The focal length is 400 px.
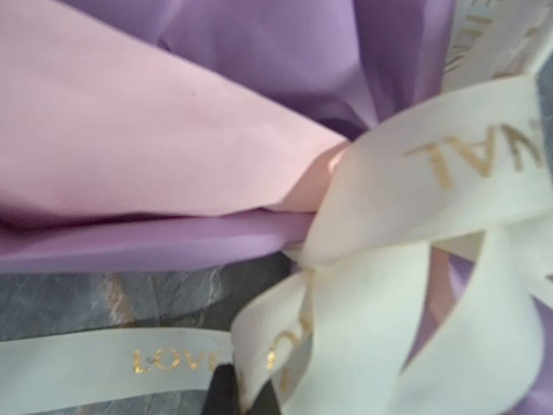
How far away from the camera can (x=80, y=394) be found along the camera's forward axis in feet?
0.477

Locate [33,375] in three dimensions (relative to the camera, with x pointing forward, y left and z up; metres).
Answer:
(0.139, 0.084, -0.054)

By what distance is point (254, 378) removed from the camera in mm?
88

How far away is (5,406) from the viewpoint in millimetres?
137

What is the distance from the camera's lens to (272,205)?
3.62 inches

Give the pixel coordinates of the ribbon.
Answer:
(427, 178)

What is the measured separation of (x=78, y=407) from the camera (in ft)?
0.479

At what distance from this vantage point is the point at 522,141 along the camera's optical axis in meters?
0.080

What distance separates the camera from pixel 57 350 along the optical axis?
14.0 cm

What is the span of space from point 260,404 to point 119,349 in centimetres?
8.5

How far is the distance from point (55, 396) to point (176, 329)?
0.152ft

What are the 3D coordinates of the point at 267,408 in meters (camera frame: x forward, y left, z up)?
(0.082, 0.002, -0.035)

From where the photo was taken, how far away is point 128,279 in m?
0.143

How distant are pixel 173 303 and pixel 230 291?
0.022 meters
